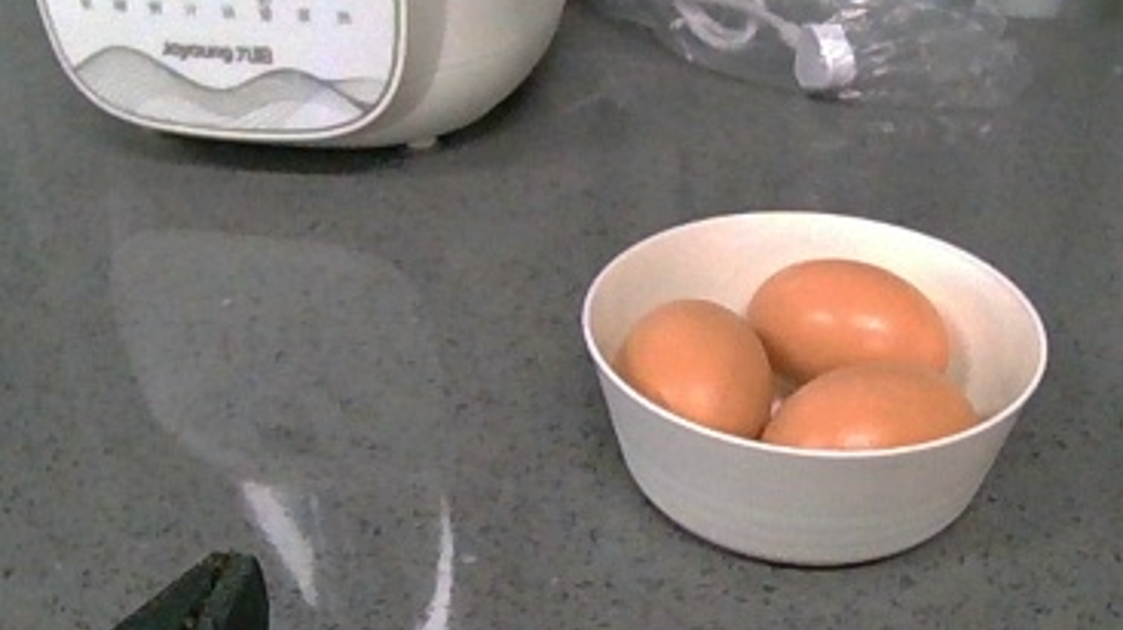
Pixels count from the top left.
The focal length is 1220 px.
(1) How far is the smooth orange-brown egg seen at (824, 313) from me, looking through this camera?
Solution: about 33.6 centimeters
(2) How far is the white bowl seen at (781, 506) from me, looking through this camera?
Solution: about 28.1 centimeters
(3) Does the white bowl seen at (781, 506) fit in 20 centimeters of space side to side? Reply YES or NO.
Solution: YES
